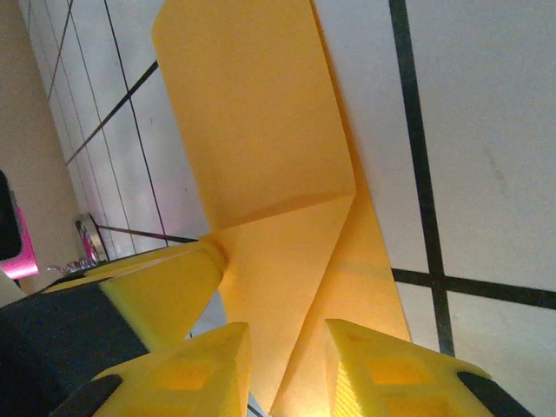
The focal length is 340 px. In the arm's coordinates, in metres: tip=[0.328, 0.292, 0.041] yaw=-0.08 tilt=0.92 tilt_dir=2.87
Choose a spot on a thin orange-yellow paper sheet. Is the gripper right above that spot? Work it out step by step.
Thin orange-yellow paper sheet: at (274, 161)
Going straight down, the gripper lands at: (354, 302)
Gap right in the picture ≈ -0.036 m
Gap up in the picture ≈ 0.041 m
Picture right, in the arm's axes = (cos(yaw), sin(yaw)) = (cos(-0.08), sin(-0.08)) = (0.997, -0.080)
Picture up, in the arm's axes = (-sin(yaw), cos(yaw)) = (0.080, 0.997)
Move = gap right × picture right + gap up × picture up = -0.036 × (0.997, -0.080) + 0.041 × (0.080, 0.997) = (-0.033, 0.044) m
Goal = tip + move = (0.328, 0.292) + (-0.033, 0.044) = (0.295, 0.336) m
Length of the move = √((-0.033)² + 0.044²) = 0.055 m
Lined up (within 0.02 m)? 0.055 ≥ 0.02, so no
